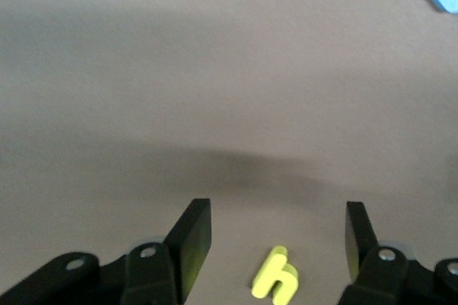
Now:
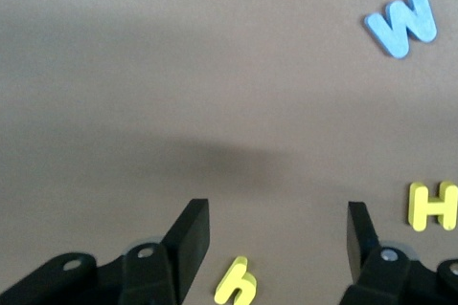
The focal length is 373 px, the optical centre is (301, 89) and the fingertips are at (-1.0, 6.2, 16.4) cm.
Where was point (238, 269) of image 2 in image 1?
[276, 260]
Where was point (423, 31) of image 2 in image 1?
out of view
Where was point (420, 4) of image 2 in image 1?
out of view
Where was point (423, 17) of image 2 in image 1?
out of view
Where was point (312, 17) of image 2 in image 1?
out of view
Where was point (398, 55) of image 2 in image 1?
[452, 10]
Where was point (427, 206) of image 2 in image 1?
out of view
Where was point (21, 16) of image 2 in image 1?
[17, 9]
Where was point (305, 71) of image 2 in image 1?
[343, 34]
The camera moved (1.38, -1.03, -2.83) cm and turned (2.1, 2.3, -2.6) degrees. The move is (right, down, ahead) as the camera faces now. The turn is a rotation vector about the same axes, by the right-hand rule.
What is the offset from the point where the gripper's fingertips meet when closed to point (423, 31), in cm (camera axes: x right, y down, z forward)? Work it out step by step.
Same point in image 1: out of view, so can't triangulate
Depth by eye ≈ 22.1 cm
Right of the camera = (x − centre x) × depth ÷ focal length = (423 − 301) × 22.1 ÷ 373 = 7.2 cm
Down from the camera = (y − centre y) × depth ÷ focal length = (31 − 89) × 22.1 ÷ 373 = -3.4 cm
From the fingertips = (right, down, depth) − fingertips = (7.2, -3.4, 22.1) − (-1.0, 6.2, 16.4) = (8.2, -9.6, 5.7) cm
Between the fingers? no
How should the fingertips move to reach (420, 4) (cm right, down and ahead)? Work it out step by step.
Same point in image 1: out of view, so can't triangulate
Depth by eye ≈ 21.9 cm
Right of the camera = (x − centre x) × depth ÷ focal length = (420 − 301) × 21.9 ÷ 373 = 7.0 cm
Down from the camera = (y − centre y) × depth ÷ focal length = (4 − 89) × 21.9 ÷ 373 = -5.0 cm
From the fingertips = (right, down, depth) − fingertips = (7.0, -5.0, 21.9) − (-1.0, 6.2, 16.4) = (8.0, -11.2, 5.5) cm
Between the fingers? no
